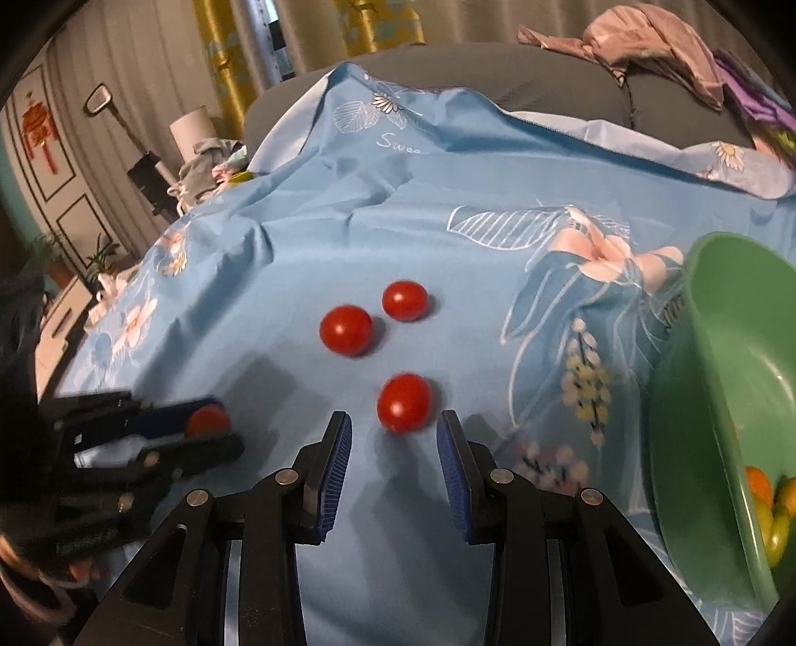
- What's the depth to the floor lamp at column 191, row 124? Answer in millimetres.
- 702 millimetres.
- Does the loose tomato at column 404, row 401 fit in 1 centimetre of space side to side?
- Nope.
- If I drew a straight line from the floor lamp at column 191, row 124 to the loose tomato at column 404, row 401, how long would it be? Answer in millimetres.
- 1227 millimetres.
